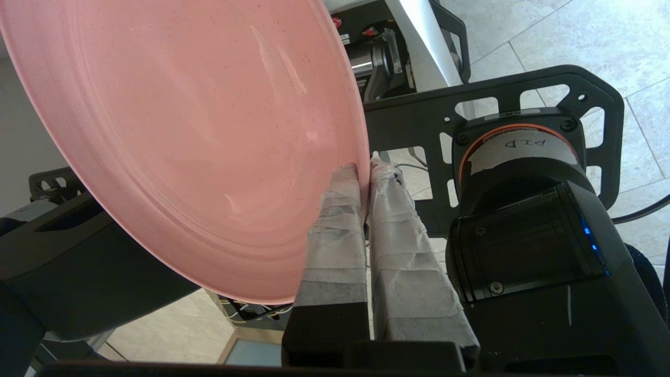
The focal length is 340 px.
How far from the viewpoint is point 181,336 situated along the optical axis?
9.970 ft

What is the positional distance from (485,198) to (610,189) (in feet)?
0.456

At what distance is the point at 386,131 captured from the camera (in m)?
0.329

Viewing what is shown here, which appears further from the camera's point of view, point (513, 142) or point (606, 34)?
point (606, 34)

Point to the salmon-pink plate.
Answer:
(184, 142)

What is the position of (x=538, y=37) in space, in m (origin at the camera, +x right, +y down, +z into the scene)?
(0.562, -0.426, 0.921)

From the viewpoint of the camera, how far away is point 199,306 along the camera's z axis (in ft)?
8.481

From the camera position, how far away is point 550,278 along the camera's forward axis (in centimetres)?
17.5

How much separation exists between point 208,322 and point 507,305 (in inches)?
115.12

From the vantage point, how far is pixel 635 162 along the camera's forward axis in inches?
41.03

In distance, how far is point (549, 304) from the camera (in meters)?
0.173

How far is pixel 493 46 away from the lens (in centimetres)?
97.1

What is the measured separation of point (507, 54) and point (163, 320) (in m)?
3.258

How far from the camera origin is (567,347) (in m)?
0.165

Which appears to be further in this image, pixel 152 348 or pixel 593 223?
pixel 152 348

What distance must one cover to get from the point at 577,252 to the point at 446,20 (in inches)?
32.21

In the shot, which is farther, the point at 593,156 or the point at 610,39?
the point at 610,39

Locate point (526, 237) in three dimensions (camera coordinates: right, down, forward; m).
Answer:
(0.107, 0.026, 0.187)
